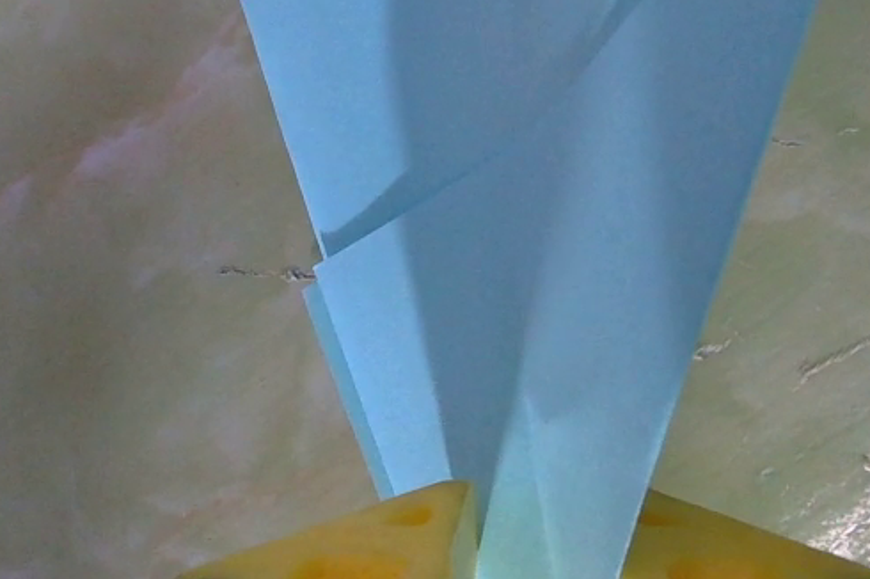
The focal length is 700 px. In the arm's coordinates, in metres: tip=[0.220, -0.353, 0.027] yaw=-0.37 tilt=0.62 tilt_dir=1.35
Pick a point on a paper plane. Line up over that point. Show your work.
Paper plane: pixel (542, 150)
Going straight down, the gripper lands at: (531, 473)
Error right in the image ≈ 0.001 m
Error up in the image ≈ 0.045 m
Image right, in the arm's axes = (cos(yaw), sin(yaw)) = (cos(-0.37), sin(-0.37)) = (0.932, -0.362)
Image up, in the arm's axes = (-sin(yaw), cos(yaw)) = (0.362, 0.932)
Move = error right × image right + error up × image up = 0.001 × (0.932, -0.362) + 0.045 × (0.362, 0.932) = (0.017, 0.042) m
New position = tip + move = (0.220, -0.353) + (0.017, 0.042) = (0.237, -0.311) m
Length of the move = √(0.017² + 0.042²) = 0.045 m
Lined up before moving (within 0.02 m)? 0.045 ≥ 0.02, so no
